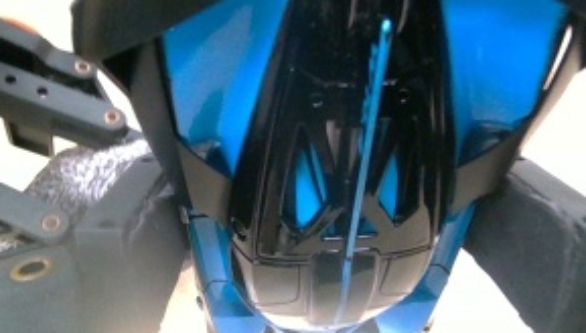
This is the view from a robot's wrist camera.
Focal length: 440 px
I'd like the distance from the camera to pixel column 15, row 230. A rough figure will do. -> 5 inches.
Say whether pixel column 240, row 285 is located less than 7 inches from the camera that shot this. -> Yes.
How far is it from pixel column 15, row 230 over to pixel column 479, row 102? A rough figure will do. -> 5 inches.
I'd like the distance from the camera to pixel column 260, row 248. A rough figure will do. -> 3 inches.
